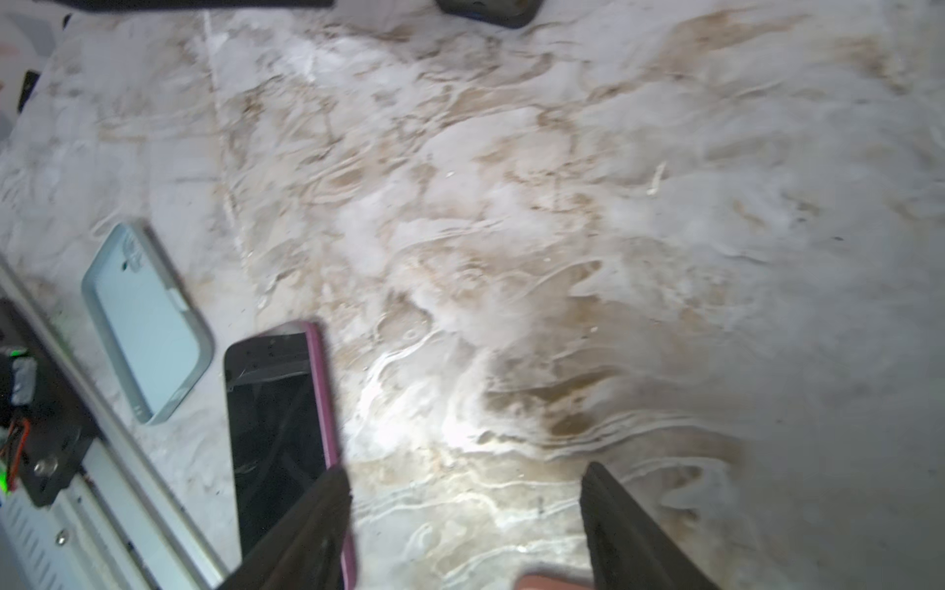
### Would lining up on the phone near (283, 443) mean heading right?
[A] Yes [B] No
[B]

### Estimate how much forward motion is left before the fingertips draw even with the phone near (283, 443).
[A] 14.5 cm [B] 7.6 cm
[B]

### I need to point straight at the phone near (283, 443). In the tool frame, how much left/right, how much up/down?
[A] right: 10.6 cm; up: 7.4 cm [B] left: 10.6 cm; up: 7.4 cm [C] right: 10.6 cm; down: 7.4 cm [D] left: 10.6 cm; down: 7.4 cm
[D]

